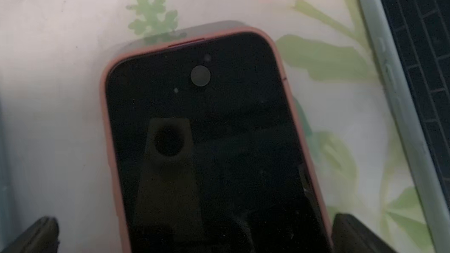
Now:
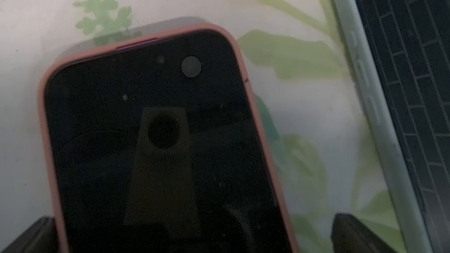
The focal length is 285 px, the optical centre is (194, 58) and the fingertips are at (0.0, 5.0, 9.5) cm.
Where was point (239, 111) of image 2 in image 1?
[277, 107]
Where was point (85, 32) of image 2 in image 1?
[137, 33]
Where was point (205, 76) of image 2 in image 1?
[246, 74]
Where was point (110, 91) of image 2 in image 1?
[162, 85]
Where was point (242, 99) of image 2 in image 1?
[280, 96]
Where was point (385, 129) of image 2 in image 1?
[412, 128]
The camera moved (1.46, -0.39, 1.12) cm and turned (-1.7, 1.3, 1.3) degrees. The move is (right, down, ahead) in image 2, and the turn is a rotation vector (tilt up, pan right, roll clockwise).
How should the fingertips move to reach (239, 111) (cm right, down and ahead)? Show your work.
Same point in image 1: (277, 107)
Lens distortion: small
Corrected for the turn = (277, 107) rotated by (1.7, -1.3, -1.3) degrees = (271, 96)
Shift in x = 271 - 239 = 32 px
Pixels from centre = 271 - 194 = 77 px
Depth = (focal length * move right - pixels from centre * move ahead) / shift = (285 * 1.46 - 77 * 1.12) / 32 = (416.1 - 86.24) / 32 = 329.86 / 32 = 10.3 cm
Right of the camera = (x - centre x) * depth / focal length = (239 - 194) * 10.3 / 285 = 1.6 cm
Down from the camera = (y - centre y) * depth / focal length = (111 - 58) * 10.3 / 285 = 1.9 cm
Offset = (right, down, depth) - fingertips = (1.6, 1.9, 10.3) - (0.0, 5.0, 9.5) = (1.6, -3.1, 0.8) cm
Would the fingertips close on that exact spot? no
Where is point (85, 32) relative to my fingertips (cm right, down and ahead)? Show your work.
Same point in image 1: (137, 33)
Lens distortion: small
Corrected for the turn = (137, 33) rotated by (1.7, -1.3, -1.3) degrees = (129, 26)
Shift in x = 129 - 85 = 44 px
Pixels from centre = 129 - 194 = -65 px
Depth = (focal length * move right - pixels from centre * move ahead) / shift = (285 * 1.46 - (-65) * 1.12) / 44 = (416.1 - (-72.8)) / 44 = 488.9 / 44 = 11.1 cm
Right of the camera = (x - centre x) * depth / focal length = (85 - 194) * 11.1 / 285 = -4.2 cm
Down from the camera = (y - centre y) * depth / focal length = (32 - 58) * 11.1 / 285 = -1.0 cm
Offset = (right, down, depth) - fingertips = (-4.2, -1.0, 11.1) - (0.0, 5.0, 9.5) = (-4.2, -6.0, 1.6) cm
Would the fingertips close on that exact spot? no
